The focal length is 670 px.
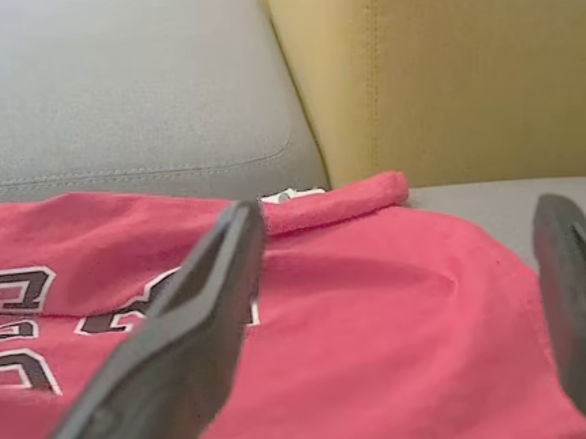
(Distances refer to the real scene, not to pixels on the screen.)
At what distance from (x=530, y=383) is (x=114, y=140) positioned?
483mm

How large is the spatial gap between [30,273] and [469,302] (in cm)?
20.3

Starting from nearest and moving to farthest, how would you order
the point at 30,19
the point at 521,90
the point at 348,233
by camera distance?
the point at 348,233 < the point at 521,90 < the point at 30,19

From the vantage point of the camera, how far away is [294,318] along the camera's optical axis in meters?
0.32

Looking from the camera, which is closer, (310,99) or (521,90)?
(521,90)

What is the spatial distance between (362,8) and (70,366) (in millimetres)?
367

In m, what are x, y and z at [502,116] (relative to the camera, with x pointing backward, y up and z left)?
(-0.561, 0.089, -0.182)

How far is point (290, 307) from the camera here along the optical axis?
32.7cm

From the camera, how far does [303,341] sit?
1.002 feet

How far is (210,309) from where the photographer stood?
0.302ft

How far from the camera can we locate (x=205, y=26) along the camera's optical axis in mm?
1014

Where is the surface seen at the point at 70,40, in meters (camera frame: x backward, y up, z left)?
(-0.920, 0.239, 0.292)

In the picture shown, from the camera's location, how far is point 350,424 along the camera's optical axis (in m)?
0.26

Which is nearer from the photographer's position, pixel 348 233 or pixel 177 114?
pixel 348 233

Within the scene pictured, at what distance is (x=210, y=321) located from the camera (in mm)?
91

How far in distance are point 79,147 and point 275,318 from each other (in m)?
0.39

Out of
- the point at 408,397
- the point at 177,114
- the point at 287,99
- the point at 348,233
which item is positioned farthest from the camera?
the point at 287,99

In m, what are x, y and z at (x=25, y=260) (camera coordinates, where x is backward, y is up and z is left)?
(-0.336, -0.018, 0.124)

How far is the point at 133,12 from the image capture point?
1.08 m

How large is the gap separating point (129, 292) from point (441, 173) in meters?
0.33

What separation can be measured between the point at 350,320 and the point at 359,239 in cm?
6.9

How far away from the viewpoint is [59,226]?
34.5cm

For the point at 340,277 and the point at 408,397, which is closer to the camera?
the point at 408,397
